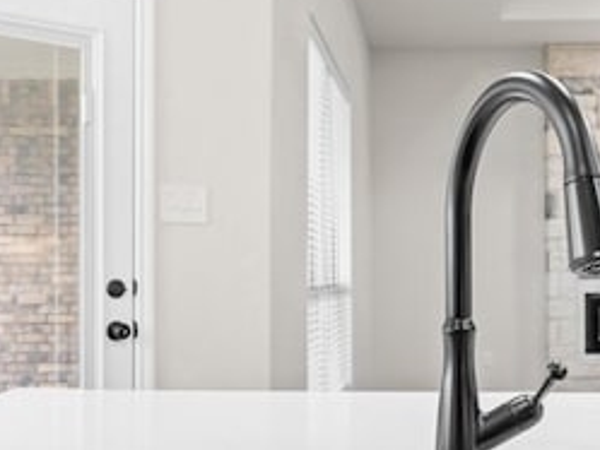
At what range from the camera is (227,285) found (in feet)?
9.89

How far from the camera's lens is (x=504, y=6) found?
6.03 m

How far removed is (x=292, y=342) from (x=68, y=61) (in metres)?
1.13

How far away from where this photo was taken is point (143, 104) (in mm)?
3030

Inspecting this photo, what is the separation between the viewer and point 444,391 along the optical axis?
2.79ft

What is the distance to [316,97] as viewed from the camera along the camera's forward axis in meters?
4.40

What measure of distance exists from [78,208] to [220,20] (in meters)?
0.69

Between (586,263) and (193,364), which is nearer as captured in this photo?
(586,263)

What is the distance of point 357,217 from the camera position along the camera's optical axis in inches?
241

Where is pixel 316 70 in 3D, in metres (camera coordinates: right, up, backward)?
(0.08, 0.66, -4.40)

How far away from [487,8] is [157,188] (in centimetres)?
344

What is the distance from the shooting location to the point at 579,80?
660 cm

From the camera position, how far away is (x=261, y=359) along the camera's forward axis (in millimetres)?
2982

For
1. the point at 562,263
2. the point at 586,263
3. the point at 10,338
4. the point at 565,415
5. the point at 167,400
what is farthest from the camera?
the point at 562,263

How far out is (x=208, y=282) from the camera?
301 cm

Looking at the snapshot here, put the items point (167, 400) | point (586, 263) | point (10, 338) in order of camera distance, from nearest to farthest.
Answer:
1. point (586, 263)
2. point (167, 400)
3. point (10, 338)

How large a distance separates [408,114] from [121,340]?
4.37 meters

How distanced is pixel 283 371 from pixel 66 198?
2.70 feet

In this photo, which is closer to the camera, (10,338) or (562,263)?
(10,338)

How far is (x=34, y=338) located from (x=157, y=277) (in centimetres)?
37

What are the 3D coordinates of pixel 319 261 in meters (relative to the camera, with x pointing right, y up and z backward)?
(0.09, -0.16, -4.53)

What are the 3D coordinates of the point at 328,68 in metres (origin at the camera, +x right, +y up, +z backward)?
(0.14, 0.72, -4.70)

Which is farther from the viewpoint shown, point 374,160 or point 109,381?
point 374,160
